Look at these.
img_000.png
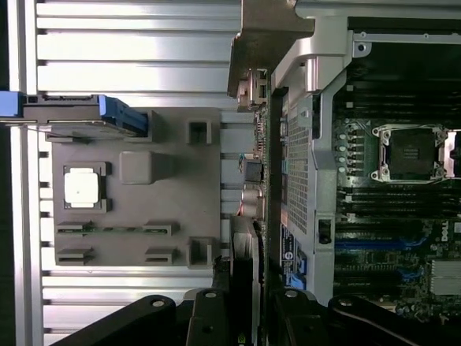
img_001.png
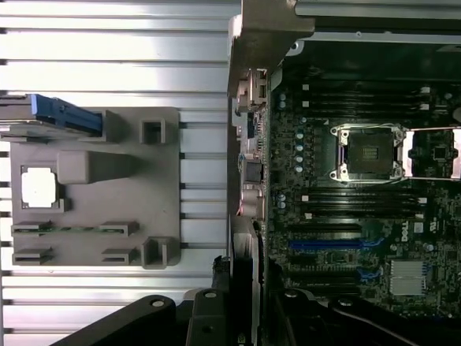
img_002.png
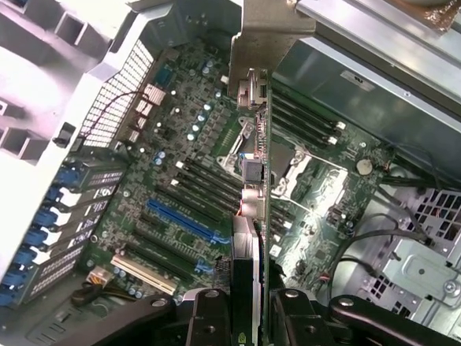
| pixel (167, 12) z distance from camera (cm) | 24.6 |
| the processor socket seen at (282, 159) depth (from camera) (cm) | 38.1 |
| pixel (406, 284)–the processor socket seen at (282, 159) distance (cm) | 18.8 |
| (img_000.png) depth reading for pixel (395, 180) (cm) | 39.0 |
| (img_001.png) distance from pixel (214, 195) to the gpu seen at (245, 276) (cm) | 28.6 |
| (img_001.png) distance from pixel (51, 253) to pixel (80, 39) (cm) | 28.2 |
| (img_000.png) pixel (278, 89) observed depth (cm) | 35.9 |
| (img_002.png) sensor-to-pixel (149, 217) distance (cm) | 38.5 |
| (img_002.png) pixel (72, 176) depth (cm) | 26.6 |
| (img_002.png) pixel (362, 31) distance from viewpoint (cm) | 39.9 |
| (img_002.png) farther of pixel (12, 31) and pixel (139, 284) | pixel (139, 284) |
